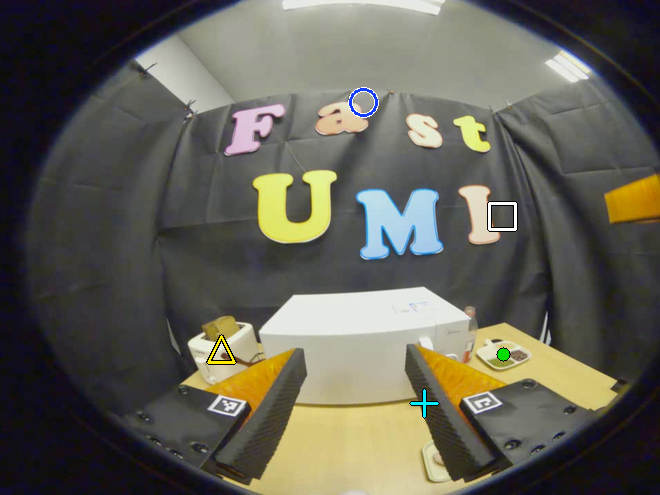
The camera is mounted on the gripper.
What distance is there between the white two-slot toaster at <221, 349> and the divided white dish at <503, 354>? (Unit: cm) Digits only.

84.7

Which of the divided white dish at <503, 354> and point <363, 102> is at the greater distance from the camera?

point <363, 102>

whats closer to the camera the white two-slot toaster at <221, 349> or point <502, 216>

white two-slot toaster at <221, 349>

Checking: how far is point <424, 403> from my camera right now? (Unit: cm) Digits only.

8.2

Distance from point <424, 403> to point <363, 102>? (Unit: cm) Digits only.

132.9

